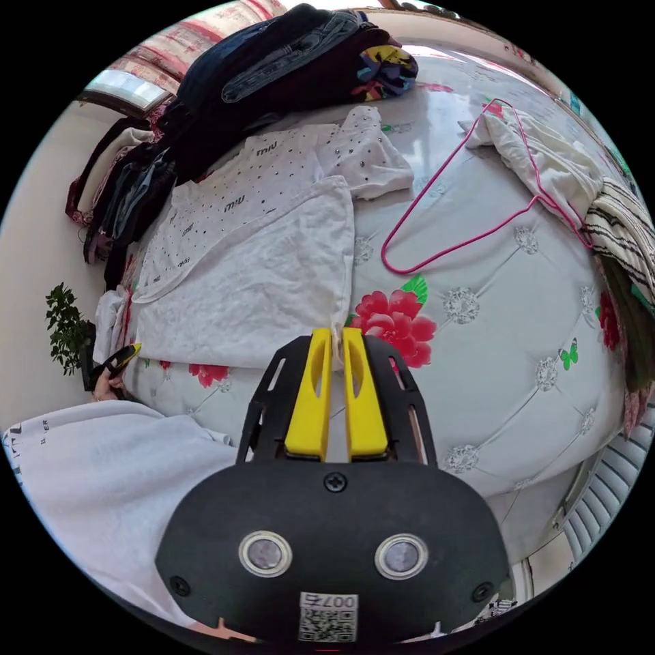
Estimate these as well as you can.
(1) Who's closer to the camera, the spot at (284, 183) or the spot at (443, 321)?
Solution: The spot at (443, 321)
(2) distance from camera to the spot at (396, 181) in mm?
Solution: 196 mm
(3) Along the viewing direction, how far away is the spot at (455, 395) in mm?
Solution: 171 mm
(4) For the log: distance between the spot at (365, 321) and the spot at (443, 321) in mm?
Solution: 86 mm
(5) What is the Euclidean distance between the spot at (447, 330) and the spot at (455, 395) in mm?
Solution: 70 mm
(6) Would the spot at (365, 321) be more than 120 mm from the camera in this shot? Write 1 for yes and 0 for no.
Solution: 1
